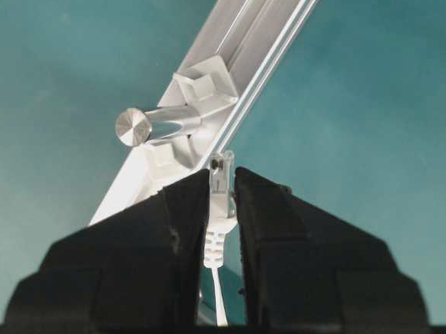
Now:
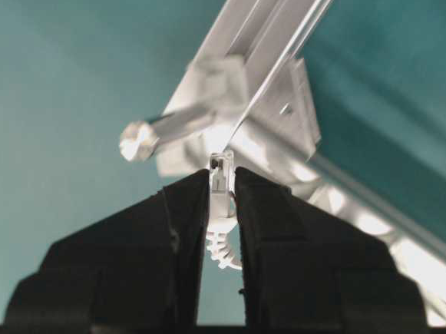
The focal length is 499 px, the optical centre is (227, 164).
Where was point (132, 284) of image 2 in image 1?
on the gripper
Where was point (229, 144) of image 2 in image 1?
hidden
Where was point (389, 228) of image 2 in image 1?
out of view
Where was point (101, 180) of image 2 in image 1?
hidden
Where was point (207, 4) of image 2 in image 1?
[103, 173]
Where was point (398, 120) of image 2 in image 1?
hidden
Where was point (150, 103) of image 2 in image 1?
hidden
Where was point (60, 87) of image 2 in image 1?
out of view
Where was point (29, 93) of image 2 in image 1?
out of view
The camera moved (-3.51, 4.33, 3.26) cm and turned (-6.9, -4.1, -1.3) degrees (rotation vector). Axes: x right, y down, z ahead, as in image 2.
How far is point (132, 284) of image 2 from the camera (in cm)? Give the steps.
In image 1: it moves with the camera, so can't triangulate
Estimated depth ≈ 7.4 cm
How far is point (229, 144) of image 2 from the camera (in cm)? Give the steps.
In image 1: hidden, so can't triangulate
Estimated depth ≈ 19.8 cm
